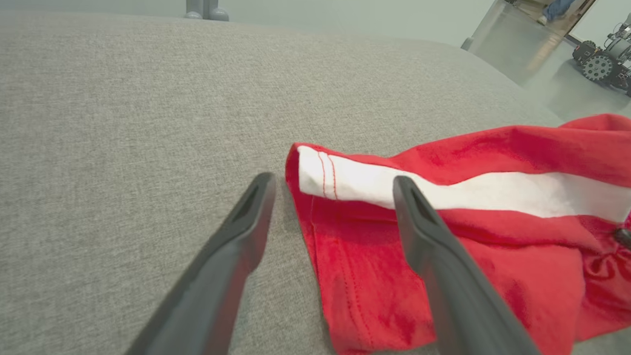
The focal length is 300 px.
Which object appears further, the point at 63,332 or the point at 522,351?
the point at 63,332

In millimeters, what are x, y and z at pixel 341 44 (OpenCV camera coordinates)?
(32, -162, 351)

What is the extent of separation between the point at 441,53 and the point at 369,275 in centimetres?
42.8

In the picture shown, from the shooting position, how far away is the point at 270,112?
0.696 feet

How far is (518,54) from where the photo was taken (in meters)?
2.048

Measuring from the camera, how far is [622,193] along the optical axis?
0.168 m

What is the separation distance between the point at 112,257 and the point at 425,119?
25.7 cm

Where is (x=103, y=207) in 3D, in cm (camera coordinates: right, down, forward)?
(-9.7, 1.4, 13.6)

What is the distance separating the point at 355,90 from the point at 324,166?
15.9cm

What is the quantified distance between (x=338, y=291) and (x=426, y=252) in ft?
0.242

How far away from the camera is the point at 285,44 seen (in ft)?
1.001

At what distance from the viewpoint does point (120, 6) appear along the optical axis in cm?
48.7

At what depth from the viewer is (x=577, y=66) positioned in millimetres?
2280

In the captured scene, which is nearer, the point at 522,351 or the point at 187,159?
the point at 522,351

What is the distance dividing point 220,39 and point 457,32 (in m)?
0.989

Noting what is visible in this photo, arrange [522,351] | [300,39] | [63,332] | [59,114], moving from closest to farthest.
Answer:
1. [522,351]
2. [63,332]
3. [59,114]
4. [300,39]

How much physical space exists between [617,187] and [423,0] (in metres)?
0.823

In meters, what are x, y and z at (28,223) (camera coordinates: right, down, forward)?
(-0.121, 0.019, 0.123)

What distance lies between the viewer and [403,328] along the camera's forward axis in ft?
0.426

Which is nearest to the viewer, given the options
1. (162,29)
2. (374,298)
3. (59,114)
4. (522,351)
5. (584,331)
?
(522,351)

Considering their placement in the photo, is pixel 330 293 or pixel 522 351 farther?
pixel 330 293

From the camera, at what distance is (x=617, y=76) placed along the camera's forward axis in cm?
198.0

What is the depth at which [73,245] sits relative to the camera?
12.3 centimetres
